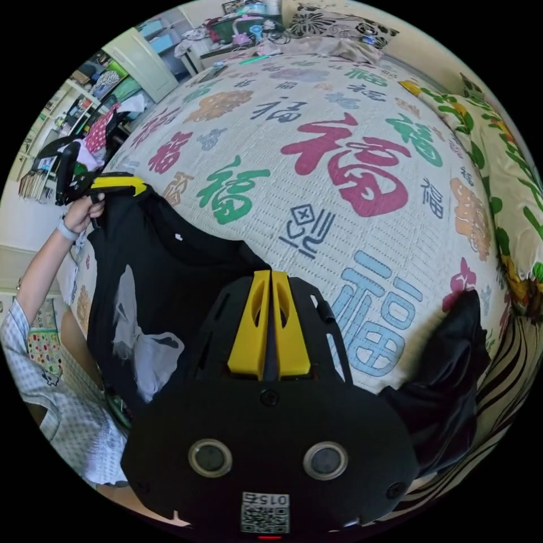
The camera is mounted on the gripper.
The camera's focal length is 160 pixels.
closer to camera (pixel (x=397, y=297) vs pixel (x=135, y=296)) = Pixel (x=397, y=297).
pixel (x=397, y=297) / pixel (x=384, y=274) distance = 3.4 centimeters.
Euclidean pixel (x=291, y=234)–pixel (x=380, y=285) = 11.9 centimeters.
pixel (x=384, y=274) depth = 15.6 centimeters.
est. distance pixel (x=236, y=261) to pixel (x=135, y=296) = 19.5 centimeters.
